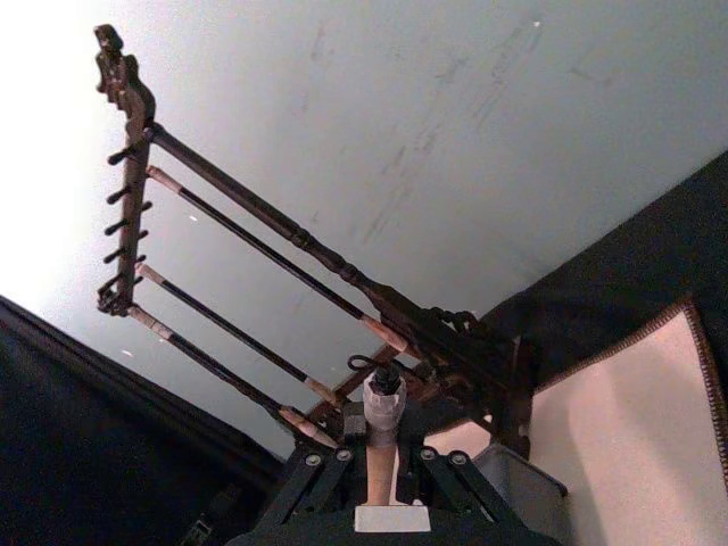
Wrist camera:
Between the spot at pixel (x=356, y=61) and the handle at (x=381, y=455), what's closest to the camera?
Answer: the handle at (x=381, y=455)
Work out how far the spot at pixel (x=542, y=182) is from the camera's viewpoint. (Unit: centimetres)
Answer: 37.4 cm
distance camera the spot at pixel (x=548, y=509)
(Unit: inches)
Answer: 8.8 in
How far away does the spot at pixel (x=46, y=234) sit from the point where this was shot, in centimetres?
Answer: 79.1 cm
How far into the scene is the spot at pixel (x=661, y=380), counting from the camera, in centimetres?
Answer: 22.1 cm
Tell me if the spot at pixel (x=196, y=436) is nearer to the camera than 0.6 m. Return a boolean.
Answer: false
